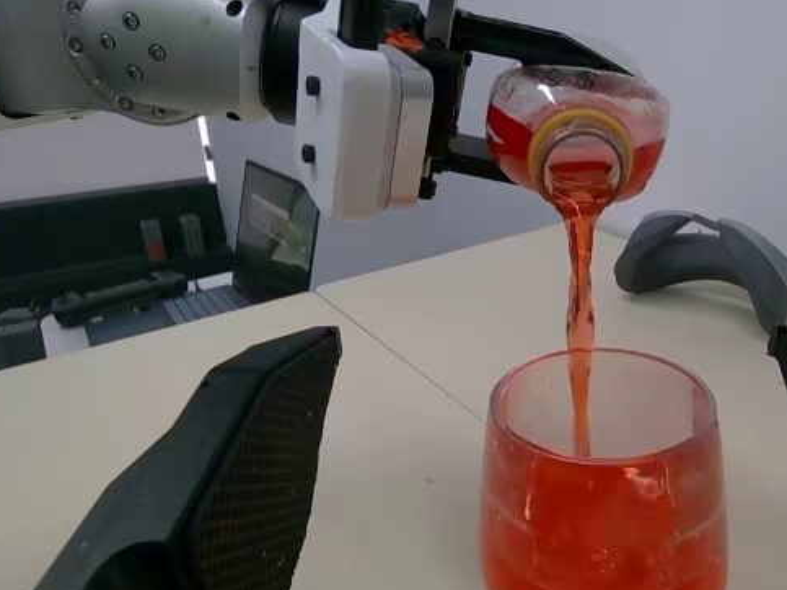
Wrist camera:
By my estimate, the bottle near column 577, row 134 is 8.3 inches from the camera.
In reality, the bottle near column 577, row 134 is 2.5 inches wide.
